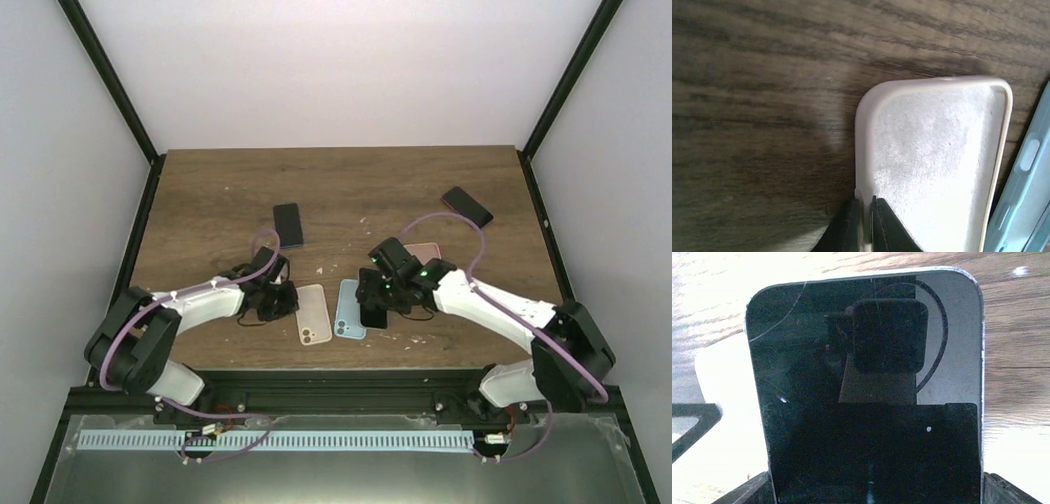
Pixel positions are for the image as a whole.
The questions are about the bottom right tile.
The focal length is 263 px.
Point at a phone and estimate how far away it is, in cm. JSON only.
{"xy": [870, 401], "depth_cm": 8.3}
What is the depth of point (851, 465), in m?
0.087
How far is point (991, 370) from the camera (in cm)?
14.3
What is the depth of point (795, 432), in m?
0.086
